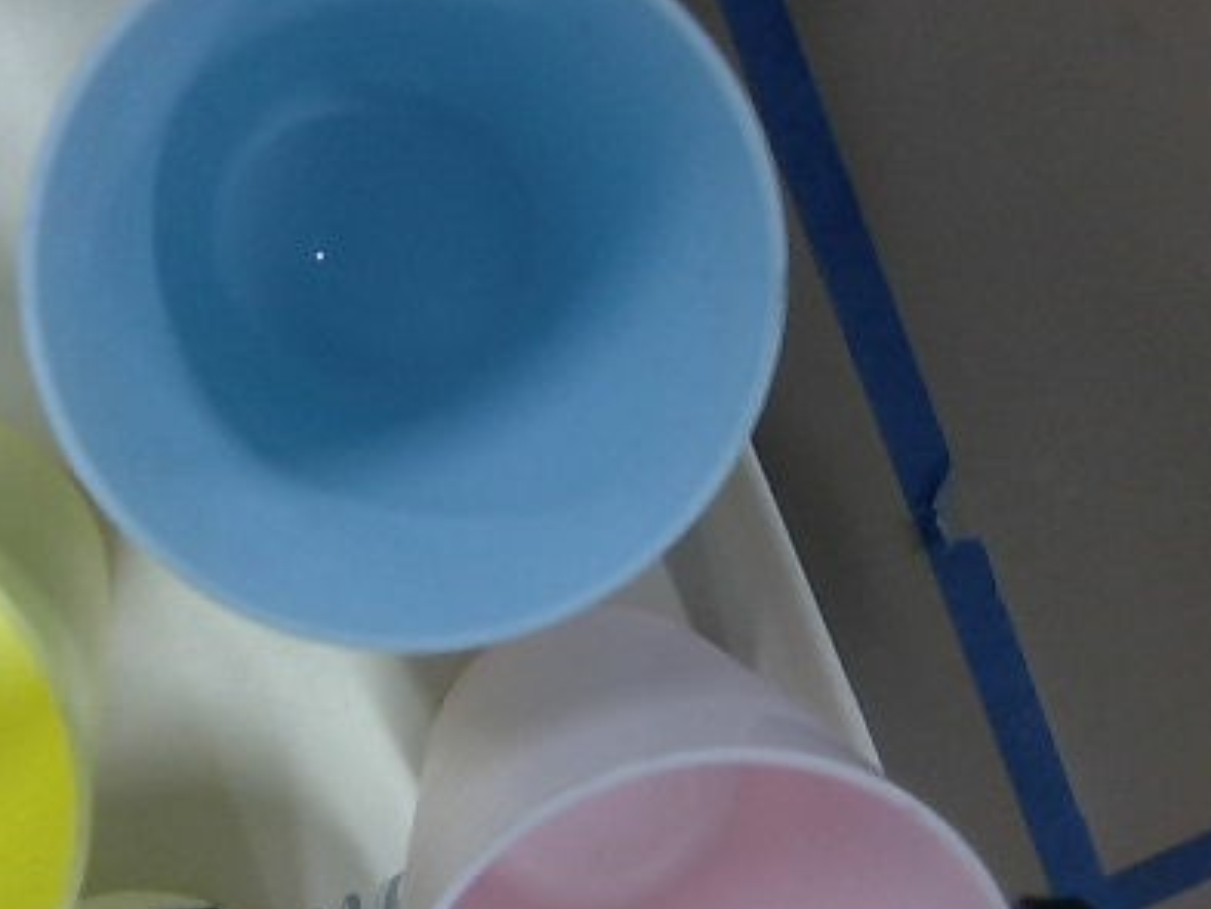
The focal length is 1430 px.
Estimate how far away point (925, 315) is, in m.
0.24
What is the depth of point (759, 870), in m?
0.23
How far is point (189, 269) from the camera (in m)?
0.20
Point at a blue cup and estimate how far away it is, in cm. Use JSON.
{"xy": [408, 238], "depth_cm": 21.6}
